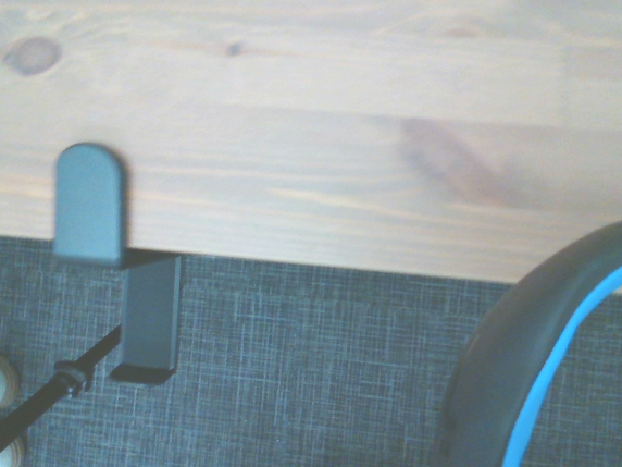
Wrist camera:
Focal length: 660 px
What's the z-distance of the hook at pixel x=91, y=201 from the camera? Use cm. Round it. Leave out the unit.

39

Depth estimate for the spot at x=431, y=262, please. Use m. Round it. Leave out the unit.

0.36

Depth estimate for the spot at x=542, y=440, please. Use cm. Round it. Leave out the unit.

119

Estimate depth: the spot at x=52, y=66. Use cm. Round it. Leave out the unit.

38

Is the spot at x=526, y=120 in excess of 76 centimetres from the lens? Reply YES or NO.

NO

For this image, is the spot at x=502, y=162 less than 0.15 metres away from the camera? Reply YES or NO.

NO

